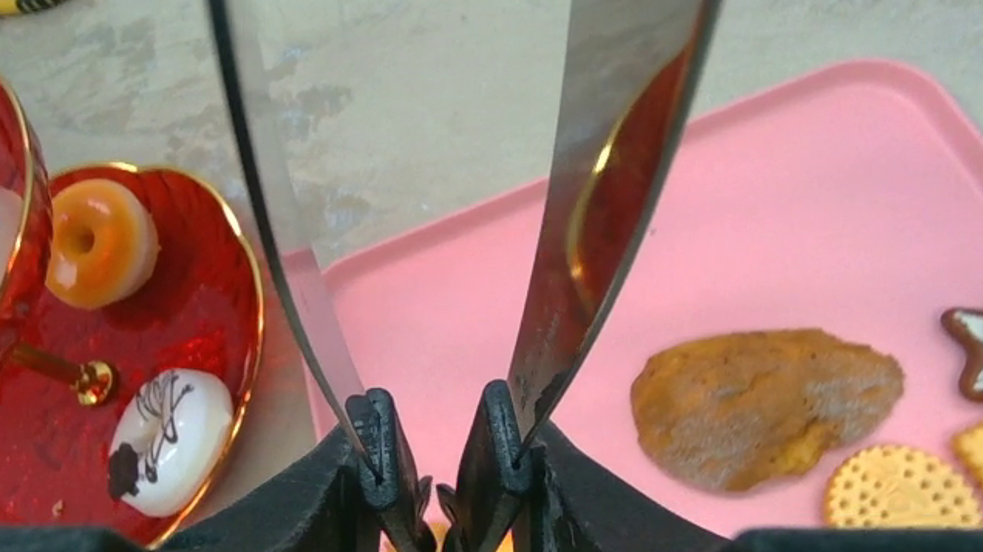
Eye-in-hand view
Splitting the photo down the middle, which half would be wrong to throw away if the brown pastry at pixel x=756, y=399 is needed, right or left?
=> Right.
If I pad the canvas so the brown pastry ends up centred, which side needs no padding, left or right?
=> Left.
